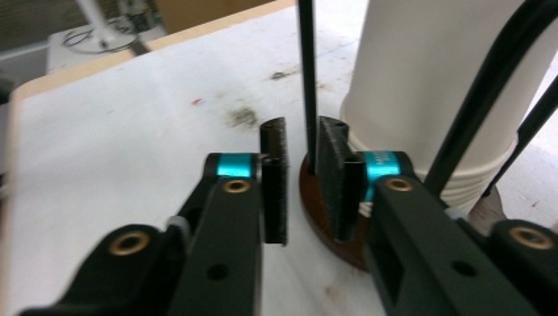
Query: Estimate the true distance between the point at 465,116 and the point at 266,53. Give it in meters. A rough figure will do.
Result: Somewhere around 0.26 meters.
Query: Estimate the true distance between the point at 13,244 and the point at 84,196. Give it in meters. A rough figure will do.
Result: Somewhere around 0.04 meters.
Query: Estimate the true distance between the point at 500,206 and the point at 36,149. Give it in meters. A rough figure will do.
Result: Somewhere around 0.33 meters.
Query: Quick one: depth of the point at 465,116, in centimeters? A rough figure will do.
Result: About 7 centimeters.
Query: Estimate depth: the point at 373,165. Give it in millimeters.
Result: Depth: 79 millimeters.
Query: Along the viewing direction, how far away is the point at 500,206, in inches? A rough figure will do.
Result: I'd estimate 6 inches.
